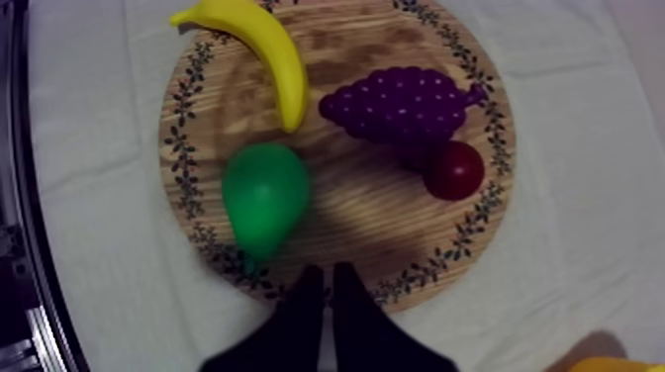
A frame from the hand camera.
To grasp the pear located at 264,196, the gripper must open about 6 cm.
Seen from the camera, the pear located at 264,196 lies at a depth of 24 cm.
